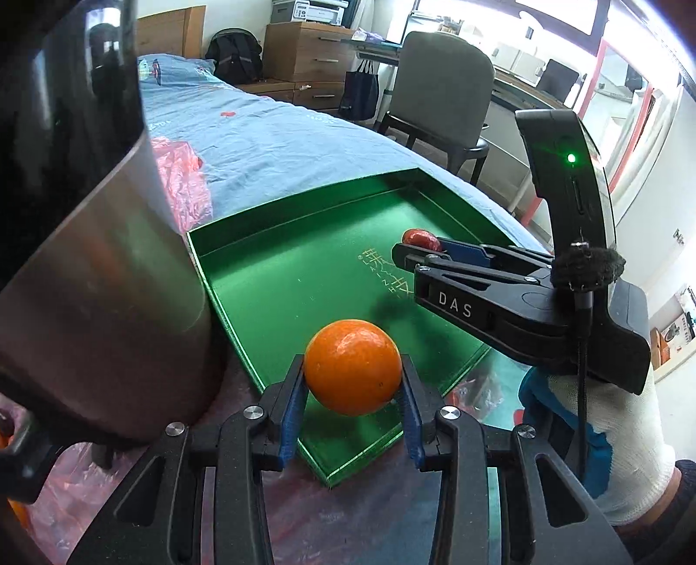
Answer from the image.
I want the one farther from the camera, pixel 449,272 or pixel 469,170.
Pixel 469,170.
So which is further, pixel 355,98 or pixel 299,327?
Pixel 355,98.
How far is pixel 432,337 away from pixel 449,272?
100 mm.
